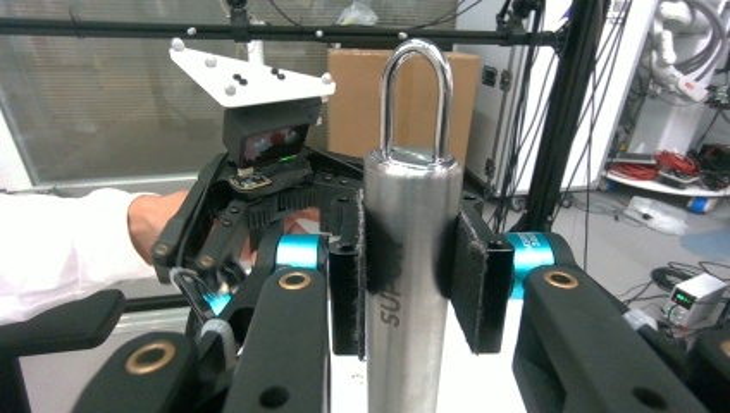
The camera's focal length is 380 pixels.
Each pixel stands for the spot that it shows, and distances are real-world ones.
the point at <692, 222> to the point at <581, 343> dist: 113.5 inches
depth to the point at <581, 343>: 2.1 inches
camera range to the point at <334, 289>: 3.2 inches
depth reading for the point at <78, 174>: 94.8 inches
